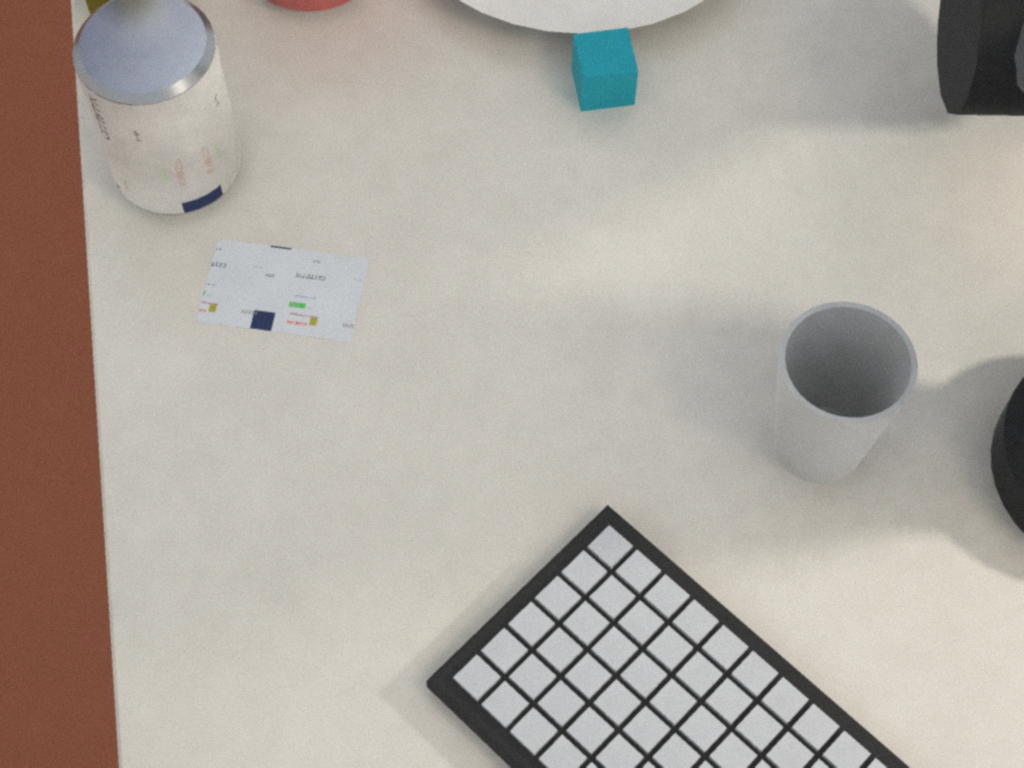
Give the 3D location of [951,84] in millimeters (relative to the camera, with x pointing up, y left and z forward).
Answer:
(160, -235, 925)

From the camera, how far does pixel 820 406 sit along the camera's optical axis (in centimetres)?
91.9

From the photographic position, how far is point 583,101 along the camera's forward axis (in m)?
1.005

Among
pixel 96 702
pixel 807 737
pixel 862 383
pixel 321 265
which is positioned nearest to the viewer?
pixel 807 737

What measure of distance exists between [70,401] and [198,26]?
94.7cm

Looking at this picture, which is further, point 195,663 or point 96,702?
point 96,702

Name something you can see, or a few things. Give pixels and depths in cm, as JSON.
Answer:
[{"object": "can", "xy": [159, 103], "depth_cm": 88.6}, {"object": "block", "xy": [604, 69], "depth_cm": 98.8}]

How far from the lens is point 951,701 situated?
848mm

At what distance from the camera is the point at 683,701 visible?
2.724 ft

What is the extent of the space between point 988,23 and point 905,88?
0.156 m

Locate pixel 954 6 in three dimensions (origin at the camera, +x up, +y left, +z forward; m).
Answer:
(0.201, -0.236, 0.922)

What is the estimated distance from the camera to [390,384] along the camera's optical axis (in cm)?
92.9

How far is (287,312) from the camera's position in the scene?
94.9 centimetres

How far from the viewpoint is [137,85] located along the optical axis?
885mm

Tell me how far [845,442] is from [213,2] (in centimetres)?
47.8

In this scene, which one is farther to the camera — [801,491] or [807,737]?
[801,491]

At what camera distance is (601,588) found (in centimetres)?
85.7

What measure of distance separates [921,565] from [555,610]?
0.625 feet
